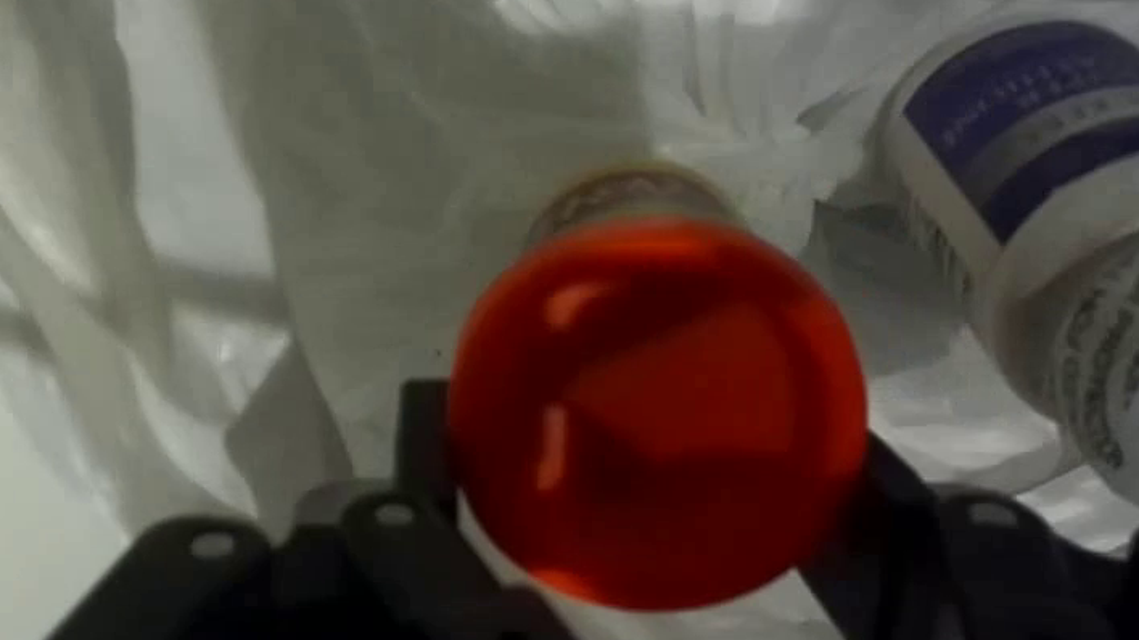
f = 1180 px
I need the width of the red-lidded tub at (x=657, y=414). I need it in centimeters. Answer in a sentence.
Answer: The estimated width of the red-lidded tub at (x=657, y=414) is 5.1 cm.
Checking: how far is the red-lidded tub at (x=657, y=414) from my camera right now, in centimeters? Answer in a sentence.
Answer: From the lens, the red-lidded tub at (x=657, y=414) is about 14.3 cm away.
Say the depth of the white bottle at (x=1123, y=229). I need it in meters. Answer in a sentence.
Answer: The white bottle at (x=1123, y=229) lies at roughly 0.152 m from the camera.
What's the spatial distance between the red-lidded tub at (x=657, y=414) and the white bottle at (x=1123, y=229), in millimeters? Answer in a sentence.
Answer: The straight-line distance between the red-lidded tub at (x=657, y=414) and the white bottle at (x=1123, y=229) is 67 mm.
